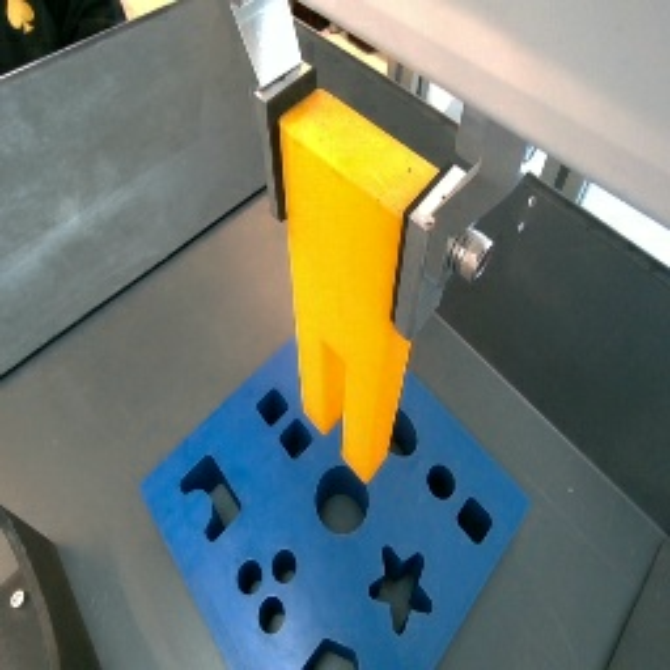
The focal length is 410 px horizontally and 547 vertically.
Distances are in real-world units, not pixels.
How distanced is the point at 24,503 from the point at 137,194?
28.2cm

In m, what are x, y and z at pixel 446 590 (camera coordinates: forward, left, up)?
(0.293, -0.086, -0.138)

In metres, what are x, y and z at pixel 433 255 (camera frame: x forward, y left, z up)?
(0.111, -0.029, 0.016)

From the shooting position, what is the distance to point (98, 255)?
0.480m

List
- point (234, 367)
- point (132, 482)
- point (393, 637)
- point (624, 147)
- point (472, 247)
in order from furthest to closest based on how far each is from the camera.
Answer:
point (234, 367), point (132, 482), point (393, 637), point (472, 247), point (624, 147)

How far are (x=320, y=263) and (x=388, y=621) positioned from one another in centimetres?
22.1

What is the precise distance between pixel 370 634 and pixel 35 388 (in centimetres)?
38.9

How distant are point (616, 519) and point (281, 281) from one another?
15.17 inches

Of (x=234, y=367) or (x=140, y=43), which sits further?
(x=140, y=43)

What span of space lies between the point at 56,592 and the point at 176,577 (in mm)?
87

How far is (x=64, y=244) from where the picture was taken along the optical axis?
1.525 ft

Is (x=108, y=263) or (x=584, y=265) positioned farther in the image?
(x=108, y=263)

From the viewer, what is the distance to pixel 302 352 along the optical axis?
0.656 ft

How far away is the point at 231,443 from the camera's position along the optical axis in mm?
347

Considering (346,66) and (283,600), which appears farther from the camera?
(346,66)

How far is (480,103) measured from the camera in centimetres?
7.7

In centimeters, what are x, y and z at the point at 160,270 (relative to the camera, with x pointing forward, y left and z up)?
(50.8, 20.8, 6.0)

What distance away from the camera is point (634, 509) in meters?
0.368

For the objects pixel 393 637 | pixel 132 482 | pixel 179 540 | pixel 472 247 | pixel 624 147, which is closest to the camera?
pixel 624 147

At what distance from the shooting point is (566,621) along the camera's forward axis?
328 millimetres

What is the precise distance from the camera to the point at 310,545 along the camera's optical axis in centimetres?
30.8

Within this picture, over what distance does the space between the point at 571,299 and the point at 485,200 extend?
0.985ft

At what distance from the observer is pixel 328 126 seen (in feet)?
0.425
